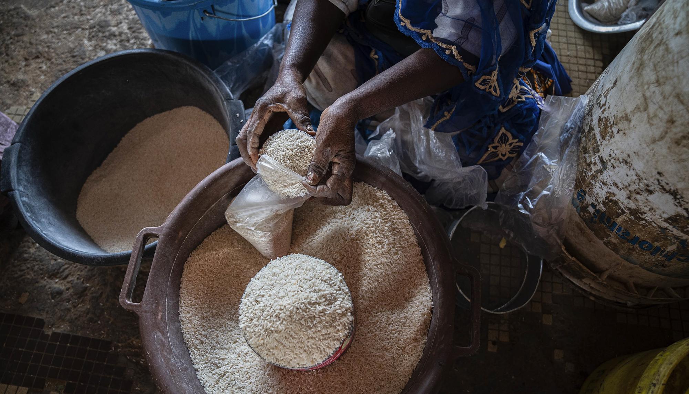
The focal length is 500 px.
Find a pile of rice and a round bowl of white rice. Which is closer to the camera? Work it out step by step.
Pile of rice: pixel (149, 174), depth ≈ 98.3 cm
Round bowl of white rice: pixel (297, 313), depth ≈ 61.8 cm
Depths: 61.8 < 98.3
Answer: round bowl of white rice
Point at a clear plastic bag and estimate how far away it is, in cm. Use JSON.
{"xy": [544, 180], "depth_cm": 83.2}
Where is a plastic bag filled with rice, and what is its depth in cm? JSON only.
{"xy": [273, 193], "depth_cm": 71.2}
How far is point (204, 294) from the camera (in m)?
0.734
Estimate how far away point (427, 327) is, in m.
0.695
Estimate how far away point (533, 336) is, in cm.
93.3
